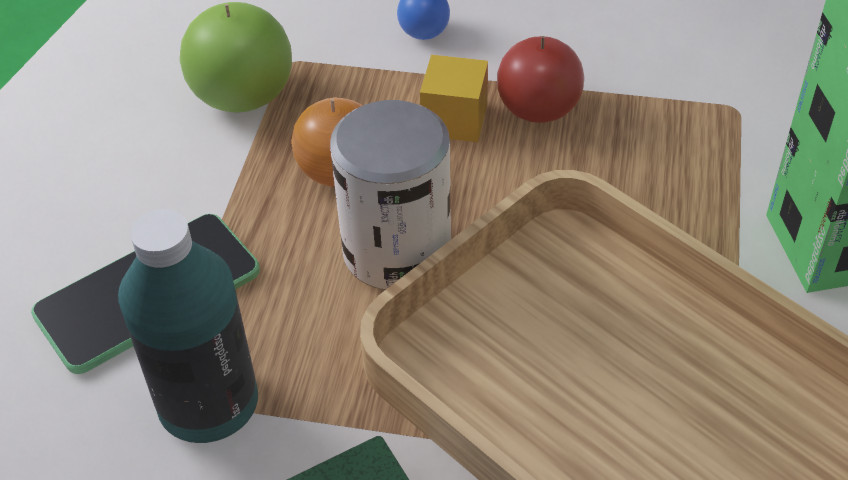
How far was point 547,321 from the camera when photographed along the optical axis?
772mm

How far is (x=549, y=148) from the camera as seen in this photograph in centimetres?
88.3

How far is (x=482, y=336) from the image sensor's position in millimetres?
766

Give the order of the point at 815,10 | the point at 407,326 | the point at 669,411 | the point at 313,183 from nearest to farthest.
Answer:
the point at 669,411 < the point at 407,326 < the point at 313,183 < the point at 815,10

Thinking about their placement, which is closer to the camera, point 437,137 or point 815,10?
point 437,137

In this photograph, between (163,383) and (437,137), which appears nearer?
(163,383)

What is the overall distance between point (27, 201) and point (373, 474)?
0.36 metres

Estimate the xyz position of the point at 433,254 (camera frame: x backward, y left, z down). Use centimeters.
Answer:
(-77.1, -0.6, 0.9)

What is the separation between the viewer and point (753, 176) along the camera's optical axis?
859 millimetres

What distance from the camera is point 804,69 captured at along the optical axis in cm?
93.5

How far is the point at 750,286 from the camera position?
2.455 feet

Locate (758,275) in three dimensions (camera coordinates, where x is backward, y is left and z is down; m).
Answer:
(-0.797, -0.224, 0.024)

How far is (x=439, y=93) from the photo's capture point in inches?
33.93

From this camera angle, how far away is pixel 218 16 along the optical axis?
87.3 cm

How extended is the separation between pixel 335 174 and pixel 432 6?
0.25 meters

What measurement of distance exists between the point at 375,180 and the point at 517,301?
0.448ft

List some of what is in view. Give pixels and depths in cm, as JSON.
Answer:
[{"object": "cube", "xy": [457, 94], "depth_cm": 86.1}]

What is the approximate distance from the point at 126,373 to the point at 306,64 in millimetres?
313
